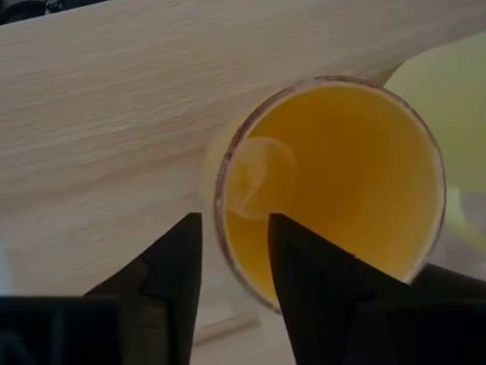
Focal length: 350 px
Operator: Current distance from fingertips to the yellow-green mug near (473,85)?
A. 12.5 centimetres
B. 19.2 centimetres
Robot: A. 12.5 centimetres
